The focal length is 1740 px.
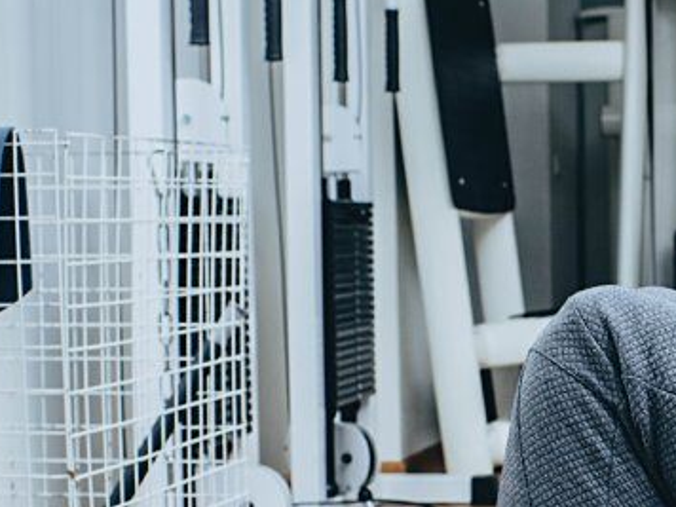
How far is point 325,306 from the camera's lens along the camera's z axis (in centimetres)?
330

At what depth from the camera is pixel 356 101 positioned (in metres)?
3.51

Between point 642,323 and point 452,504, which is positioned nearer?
point 642,323

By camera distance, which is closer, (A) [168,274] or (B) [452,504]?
(A) [168,274]

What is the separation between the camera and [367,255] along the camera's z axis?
137 inches

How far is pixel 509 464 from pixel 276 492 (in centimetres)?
177

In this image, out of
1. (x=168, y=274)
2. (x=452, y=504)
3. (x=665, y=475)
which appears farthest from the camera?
(x=452, y=504)

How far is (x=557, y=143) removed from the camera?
620 cm

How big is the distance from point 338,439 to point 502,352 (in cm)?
72

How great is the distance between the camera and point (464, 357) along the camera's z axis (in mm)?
4019

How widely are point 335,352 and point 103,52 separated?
2.21 feet

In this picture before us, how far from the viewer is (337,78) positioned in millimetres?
3468

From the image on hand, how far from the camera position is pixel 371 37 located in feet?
13.4

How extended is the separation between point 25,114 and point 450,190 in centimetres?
129

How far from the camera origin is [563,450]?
42.6 inches

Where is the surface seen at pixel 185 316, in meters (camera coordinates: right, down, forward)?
(-0.19, 0.08, 2.34)

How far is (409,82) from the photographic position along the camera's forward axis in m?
4.08

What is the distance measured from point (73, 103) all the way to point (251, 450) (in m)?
0.78

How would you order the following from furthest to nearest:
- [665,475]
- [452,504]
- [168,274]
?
1. [452,504]
2. [168,274]
3. [665,475]

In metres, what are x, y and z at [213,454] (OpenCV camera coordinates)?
(-0.18, 0.29, 2.56)

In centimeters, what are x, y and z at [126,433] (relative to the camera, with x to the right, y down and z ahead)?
(-30, 26, 260)

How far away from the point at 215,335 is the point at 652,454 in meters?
1.34

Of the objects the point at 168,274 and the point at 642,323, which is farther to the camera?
the point at 168,274
